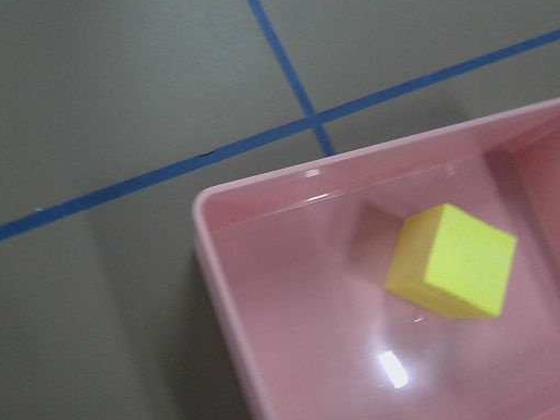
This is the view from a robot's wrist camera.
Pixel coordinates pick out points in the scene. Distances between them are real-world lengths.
Query: Say how far point <482, 292> is from point <77, 95>. Roughly is fine. Say it as you would aloud.
Result: Three hundred twenty-eight millimetres.
Query: Depth estimate for point <77, 95>, please. Roughly is fine. Say it as you would aloud.
Result: Three hundred seventy-two millimetres.
Query: Compute the depth of point <482, 292> in camera coordinates. Roughly is fine. Say it as you would aloud.
Result: Three hundred sixty-five millimetres.
Query: distance point <331, 31> and point <15, 135>
Roughly is fine. Say it as you would aloud.
Result: Two hundred seventy-three millimetres.
